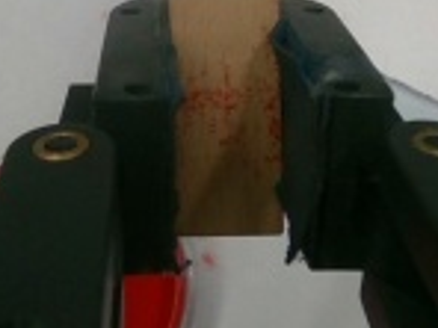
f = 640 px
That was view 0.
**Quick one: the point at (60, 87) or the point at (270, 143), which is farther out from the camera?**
point at (60, 87)

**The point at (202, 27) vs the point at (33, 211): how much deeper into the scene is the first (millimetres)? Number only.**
34

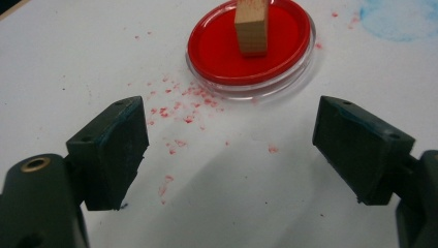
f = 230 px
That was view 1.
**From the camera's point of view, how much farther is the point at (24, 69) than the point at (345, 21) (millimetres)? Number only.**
73

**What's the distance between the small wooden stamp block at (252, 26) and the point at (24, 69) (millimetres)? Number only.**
230

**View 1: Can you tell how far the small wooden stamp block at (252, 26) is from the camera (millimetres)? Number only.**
112

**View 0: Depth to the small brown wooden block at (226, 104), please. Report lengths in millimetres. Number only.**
102

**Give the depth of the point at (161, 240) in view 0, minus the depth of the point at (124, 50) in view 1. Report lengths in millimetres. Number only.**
-102

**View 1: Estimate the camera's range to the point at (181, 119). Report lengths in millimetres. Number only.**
138

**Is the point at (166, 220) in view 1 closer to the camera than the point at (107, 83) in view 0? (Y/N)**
N

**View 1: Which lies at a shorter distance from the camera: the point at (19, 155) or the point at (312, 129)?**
point at (312, 129)

